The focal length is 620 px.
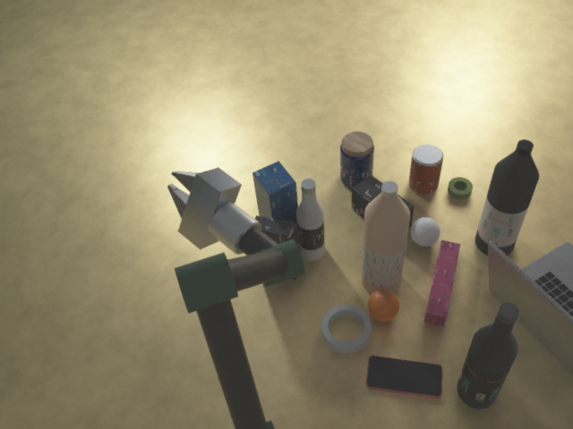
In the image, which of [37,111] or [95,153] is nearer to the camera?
[95,153]

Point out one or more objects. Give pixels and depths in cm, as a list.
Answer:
- box (442, 283): 132.2 cm
- jar (356, 158): 147.4 cm
- bottle (489, 359): 103.8 cm

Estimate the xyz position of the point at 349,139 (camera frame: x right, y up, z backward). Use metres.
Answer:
(0.153, 0.181, -1.491)

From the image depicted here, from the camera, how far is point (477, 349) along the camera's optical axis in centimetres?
105.1

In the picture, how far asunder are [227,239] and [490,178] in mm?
812

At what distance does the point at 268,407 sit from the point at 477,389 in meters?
0.398

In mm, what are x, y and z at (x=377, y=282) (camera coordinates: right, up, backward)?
(194, -146, -1315)

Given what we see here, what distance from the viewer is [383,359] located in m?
1.249

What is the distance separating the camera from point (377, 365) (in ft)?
4.074

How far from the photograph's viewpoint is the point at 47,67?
6.508 ft

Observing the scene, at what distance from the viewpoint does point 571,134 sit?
64.31 inches

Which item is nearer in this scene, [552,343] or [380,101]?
[552,343]

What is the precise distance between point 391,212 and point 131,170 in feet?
2.624

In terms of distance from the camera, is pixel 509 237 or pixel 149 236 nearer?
pixel 509 237

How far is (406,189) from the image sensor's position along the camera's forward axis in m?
1.550

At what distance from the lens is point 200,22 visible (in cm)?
209.0

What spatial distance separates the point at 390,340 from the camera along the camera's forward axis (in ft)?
4.213

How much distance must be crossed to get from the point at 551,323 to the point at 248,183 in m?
0.796
